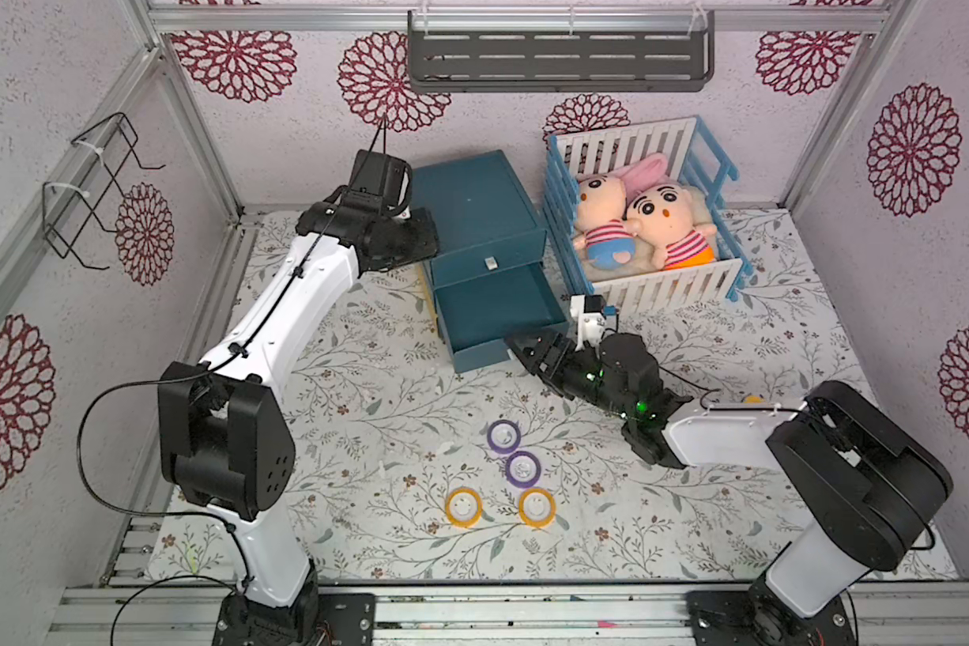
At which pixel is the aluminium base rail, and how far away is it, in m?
(615, 624), 0.768 m
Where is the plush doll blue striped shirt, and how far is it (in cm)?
(612, 247), 103.8 cm
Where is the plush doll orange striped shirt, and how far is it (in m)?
(663, 216), 1.020 m
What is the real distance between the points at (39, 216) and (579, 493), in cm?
79.9
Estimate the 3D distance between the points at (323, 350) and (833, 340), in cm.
89.4
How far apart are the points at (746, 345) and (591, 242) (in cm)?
32.5
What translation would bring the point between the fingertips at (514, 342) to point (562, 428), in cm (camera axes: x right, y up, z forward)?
7.8, -14.3, 5.4
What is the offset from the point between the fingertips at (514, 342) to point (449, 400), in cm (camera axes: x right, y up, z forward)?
-10.3, -10.7, 8.9
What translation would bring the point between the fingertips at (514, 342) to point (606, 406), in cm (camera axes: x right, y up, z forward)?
11.2, -6.6, -11.6
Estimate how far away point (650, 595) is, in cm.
79.1
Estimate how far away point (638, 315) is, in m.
1.067
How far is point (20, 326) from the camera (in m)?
0.714
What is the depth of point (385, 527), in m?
0.843
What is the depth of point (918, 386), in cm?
92.2
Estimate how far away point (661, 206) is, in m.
1.030
